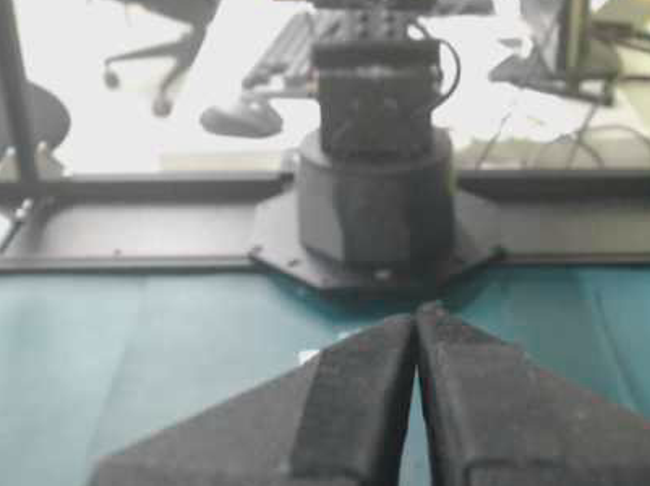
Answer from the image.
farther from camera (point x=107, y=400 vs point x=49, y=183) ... point x=49, y=183
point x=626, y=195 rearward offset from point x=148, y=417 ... 289 millimeters
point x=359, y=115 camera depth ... 741 millimeters
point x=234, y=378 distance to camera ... 689 millimeters
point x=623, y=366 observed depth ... 687 millimeters
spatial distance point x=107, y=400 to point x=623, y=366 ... 336 millimeters
